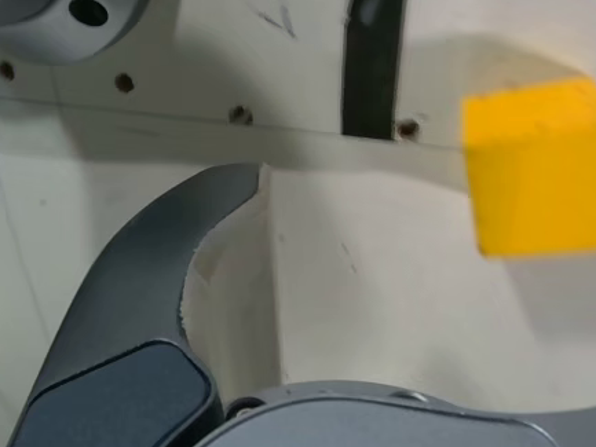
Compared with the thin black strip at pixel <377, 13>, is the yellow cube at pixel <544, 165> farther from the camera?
Nope.
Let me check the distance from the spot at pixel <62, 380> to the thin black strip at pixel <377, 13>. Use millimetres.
155
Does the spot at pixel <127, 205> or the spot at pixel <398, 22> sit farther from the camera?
spot at pixel <127, 205>
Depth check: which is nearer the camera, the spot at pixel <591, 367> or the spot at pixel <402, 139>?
spot at pixel <402, 139>
